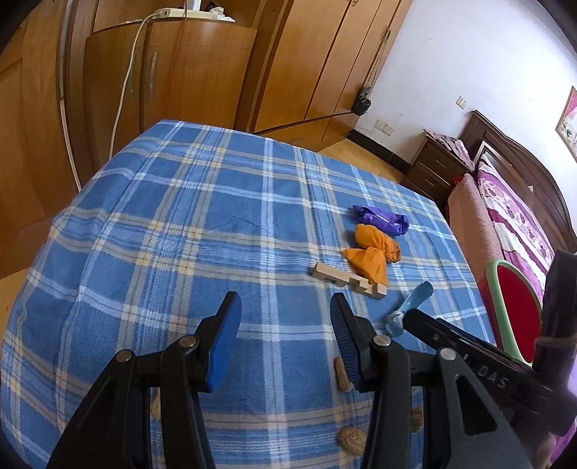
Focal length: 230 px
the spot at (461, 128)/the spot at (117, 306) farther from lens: the spot at (461, 128)
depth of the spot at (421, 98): 152 cm
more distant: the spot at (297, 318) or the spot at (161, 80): the spot at (161, 80)
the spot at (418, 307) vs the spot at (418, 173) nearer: the spot at (418, 307)
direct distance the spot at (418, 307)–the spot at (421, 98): 212 cm
